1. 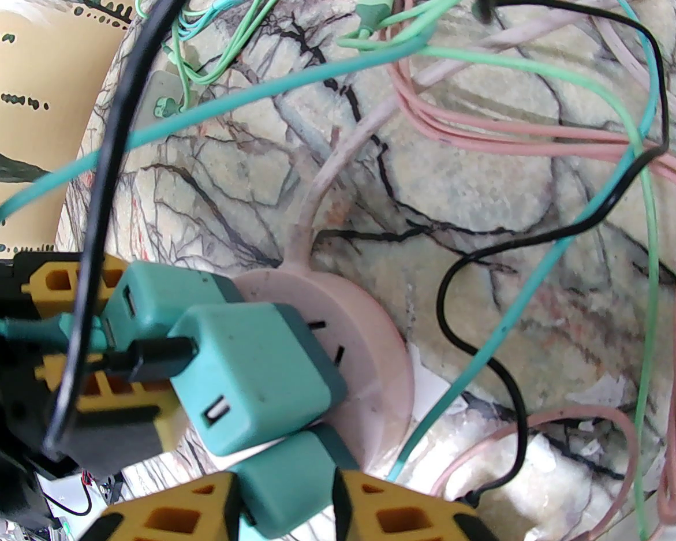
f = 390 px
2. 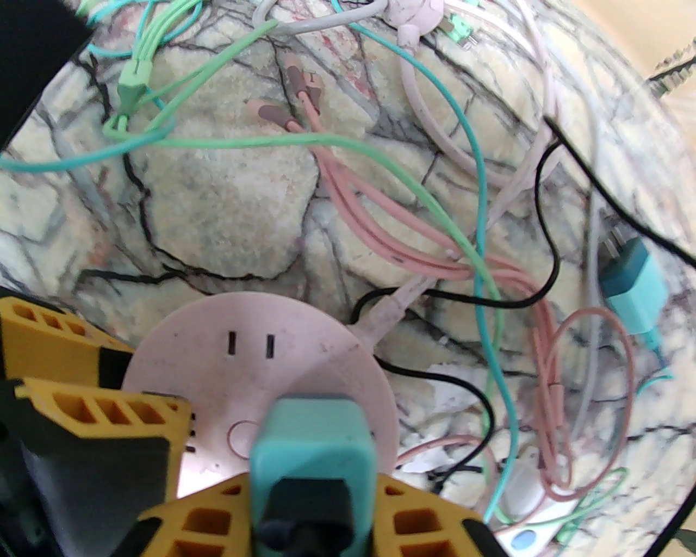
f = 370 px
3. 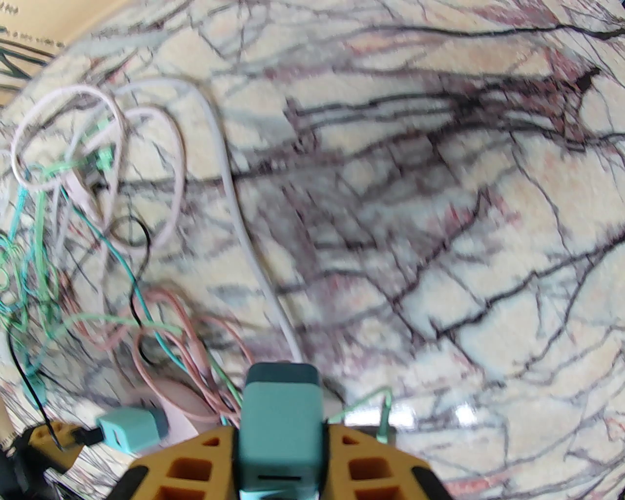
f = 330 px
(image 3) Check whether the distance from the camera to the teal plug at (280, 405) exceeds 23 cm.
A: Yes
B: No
B
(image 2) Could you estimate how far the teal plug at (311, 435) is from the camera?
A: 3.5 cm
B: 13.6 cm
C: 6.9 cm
C
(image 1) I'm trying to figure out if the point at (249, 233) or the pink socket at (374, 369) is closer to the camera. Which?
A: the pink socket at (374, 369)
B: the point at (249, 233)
A
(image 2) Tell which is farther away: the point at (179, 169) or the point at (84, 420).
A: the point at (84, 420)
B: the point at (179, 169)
B
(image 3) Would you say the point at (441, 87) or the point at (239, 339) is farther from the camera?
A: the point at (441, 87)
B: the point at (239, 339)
B
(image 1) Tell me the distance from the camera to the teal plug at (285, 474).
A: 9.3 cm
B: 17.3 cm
A
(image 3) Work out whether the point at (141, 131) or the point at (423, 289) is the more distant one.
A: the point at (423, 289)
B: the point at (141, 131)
B
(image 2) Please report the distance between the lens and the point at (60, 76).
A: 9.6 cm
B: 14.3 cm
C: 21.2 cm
B
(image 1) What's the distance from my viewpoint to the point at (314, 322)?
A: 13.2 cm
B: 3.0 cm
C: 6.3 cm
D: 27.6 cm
A
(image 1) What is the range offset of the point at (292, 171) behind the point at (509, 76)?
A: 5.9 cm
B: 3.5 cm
A
